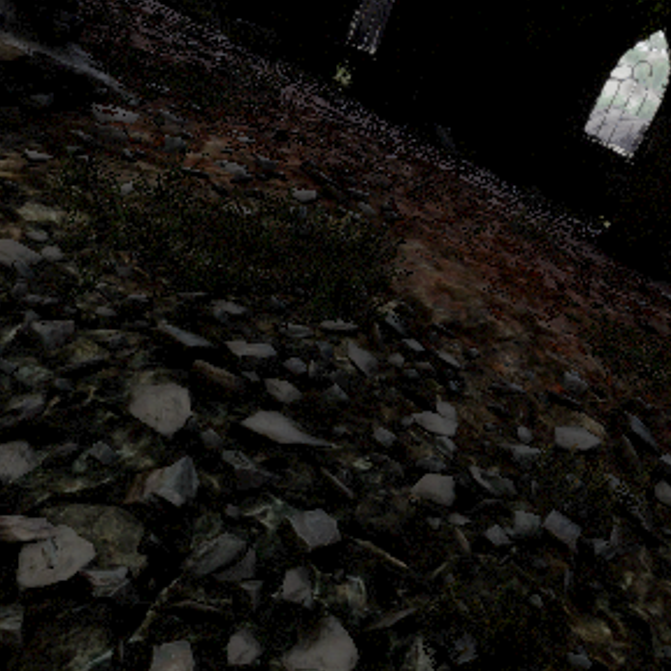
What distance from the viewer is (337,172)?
4.70 metres

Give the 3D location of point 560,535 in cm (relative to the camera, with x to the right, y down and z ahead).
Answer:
(72, 64, 226)

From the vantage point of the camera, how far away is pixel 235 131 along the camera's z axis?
15.9ft

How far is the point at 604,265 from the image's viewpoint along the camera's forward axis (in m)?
5.04

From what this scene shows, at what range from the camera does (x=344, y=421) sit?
8.31ft

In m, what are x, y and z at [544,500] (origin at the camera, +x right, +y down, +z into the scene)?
(0.73, 0.57, 2.45)

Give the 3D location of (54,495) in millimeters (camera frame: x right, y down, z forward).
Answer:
(-685, 407, 1946)

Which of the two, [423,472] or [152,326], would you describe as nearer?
[423,472]

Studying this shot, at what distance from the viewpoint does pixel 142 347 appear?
8.54 feet

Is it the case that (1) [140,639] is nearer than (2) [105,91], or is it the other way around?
(1) [140,639]

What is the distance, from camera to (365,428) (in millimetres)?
2531

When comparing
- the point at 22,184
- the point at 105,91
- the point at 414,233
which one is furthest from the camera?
the point at 105,91

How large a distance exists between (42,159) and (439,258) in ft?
6.43

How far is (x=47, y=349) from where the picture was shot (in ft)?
8.06

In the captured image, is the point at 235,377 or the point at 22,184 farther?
the point at 22,184

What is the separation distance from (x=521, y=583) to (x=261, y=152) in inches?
131

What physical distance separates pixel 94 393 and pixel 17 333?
35 cm

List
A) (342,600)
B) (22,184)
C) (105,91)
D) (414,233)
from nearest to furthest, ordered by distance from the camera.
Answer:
(342,600) → (22,184) → (414,233) → (105,91)

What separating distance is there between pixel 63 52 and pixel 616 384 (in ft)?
12.4

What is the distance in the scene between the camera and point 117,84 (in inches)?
191

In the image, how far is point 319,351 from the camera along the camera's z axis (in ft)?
9.36

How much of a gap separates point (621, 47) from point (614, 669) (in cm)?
1801

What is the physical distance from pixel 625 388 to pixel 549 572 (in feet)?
4.76
